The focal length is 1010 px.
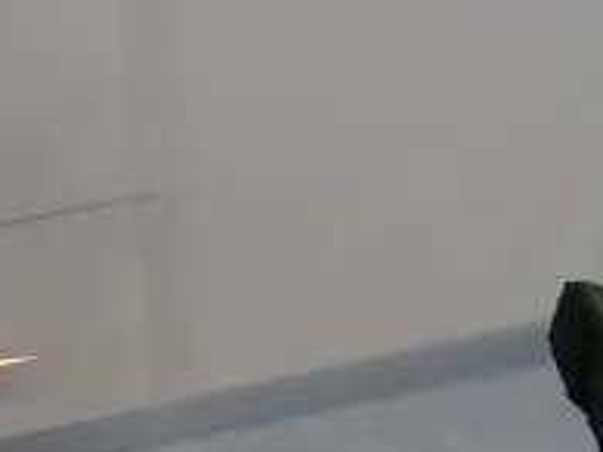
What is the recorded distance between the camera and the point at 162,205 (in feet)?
2.681

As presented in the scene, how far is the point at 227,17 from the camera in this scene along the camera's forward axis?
0.742 m

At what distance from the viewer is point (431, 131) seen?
0.884 m

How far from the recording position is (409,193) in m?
0.918

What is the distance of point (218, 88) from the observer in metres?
0.774

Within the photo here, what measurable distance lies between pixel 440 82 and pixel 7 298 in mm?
389

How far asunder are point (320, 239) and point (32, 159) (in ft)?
0.917

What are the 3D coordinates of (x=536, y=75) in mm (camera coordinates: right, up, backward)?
(184, 119, -890)

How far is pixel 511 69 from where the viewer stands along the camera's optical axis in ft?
2.870

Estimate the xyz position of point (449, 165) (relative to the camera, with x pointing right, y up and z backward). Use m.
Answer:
(0.121, 0.050, -0.915)

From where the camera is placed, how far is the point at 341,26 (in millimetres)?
785

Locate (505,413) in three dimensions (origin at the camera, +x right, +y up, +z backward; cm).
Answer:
(19.3, -18.3, -102.2)

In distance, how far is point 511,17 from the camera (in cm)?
84.1

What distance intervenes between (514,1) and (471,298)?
316 millimetres

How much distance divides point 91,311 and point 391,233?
0.277 meters

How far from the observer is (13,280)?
2.626ft
